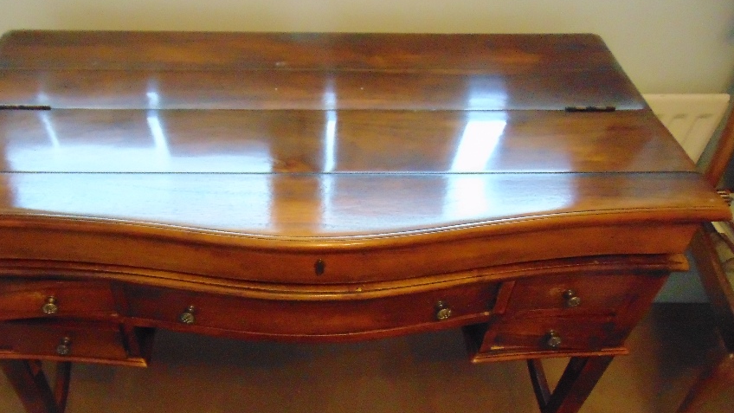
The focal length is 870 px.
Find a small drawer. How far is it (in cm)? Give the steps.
Position in the image: (312, 311)
Edges: (131, 313), (489, 311)
Size in the image = sqrt((489 - 131)^2 + (313 - 311)^2) = 358 px
True size: about 48.6 cm
Distance = focal length * true size / size in the image = 870 * 48.6 / 358 = 118.1 cm
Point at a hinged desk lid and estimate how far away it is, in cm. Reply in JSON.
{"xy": [307, 134], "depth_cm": 120.9}
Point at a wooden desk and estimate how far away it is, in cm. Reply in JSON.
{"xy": [306, 201], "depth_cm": 110.0}
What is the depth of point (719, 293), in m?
1.52
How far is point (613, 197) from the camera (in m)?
1.11
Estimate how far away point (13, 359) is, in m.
1.28
